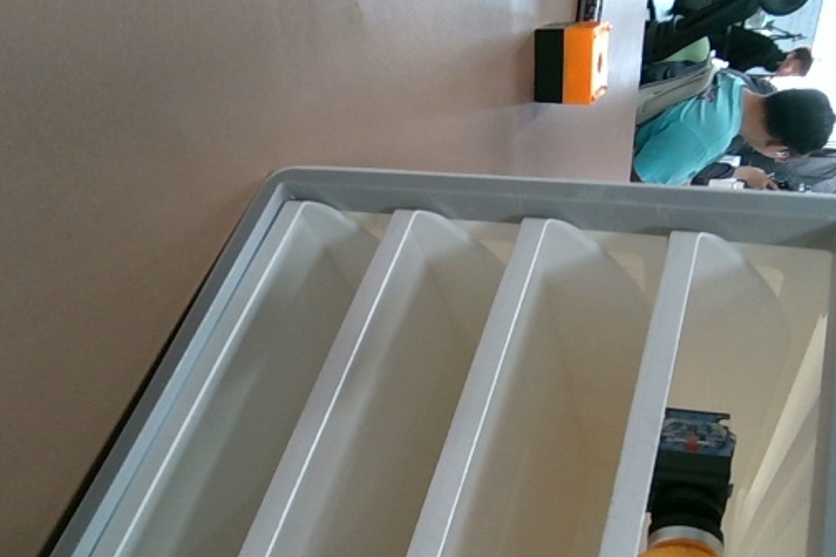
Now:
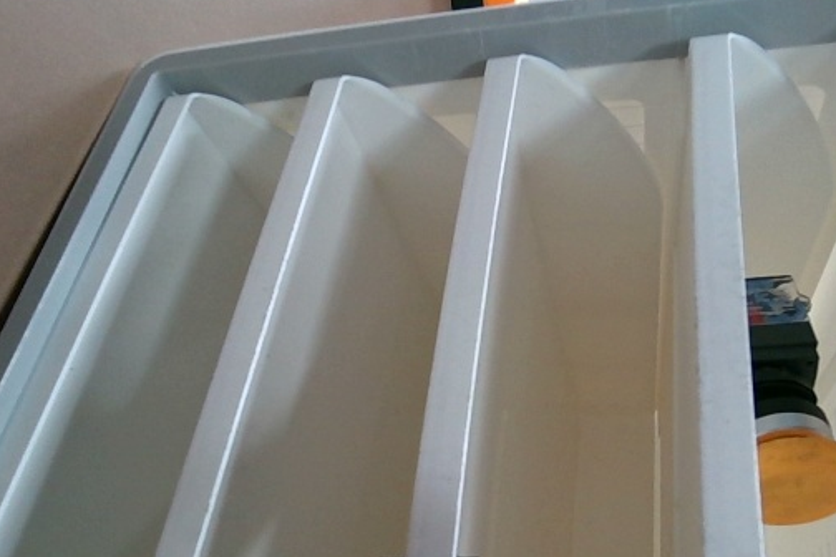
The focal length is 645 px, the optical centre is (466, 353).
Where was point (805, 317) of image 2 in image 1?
[729, 452]
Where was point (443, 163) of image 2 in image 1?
[483, 278]
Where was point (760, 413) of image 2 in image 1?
[668, 525]
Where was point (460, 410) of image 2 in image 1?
[454, 491]
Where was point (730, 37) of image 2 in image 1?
[700, 235]
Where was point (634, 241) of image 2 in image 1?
[628, 354]
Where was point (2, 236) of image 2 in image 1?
[162, 309]
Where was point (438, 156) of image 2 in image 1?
[480, 273]
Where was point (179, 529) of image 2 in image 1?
[257, 540]
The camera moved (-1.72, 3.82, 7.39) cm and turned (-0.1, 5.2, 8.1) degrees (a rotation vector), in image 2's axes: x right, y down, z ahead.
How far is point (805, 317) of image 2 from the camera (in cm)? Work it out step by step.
Same point in image 1: (729, 452)
Lens distortion: small
Corrected for the turn = (729, 452) rotated by (0.1, -5.2, -8.1) degrees = (674, 415)
Shift in x = 674 - 805 = -131 px
Pixels from centre = 674 - 466 = 208 px
Depth = (focal length · move right - pixels from centre · move ahead) / shift = (645 · (-1.72) - 208 · 7.39) / (-131) = (-1109.4 - 1537.12) / (-131) = -2646.52 / (-131) = 20.2 cm
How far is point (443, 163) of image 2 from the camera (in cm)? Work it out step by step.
Same point in image 1: (483, 278)
Lens distortion: small
Corrected for the turn = (483, 278) rotated by (0.1, -5.2, -8.1) degrees = (414, 279)
Shift in y = 279 - 163 = 116 px
Pixels from centre = 279 - 353 = -74 px
Depth = (focal length · move down - pixels from centre · move ahead) / shift = (645 · 3.82 - (-74) · 7.39) / 116 = (2463.9 - (-546.86)) / 116 = 3010.76 / 116 = 26.0 cm
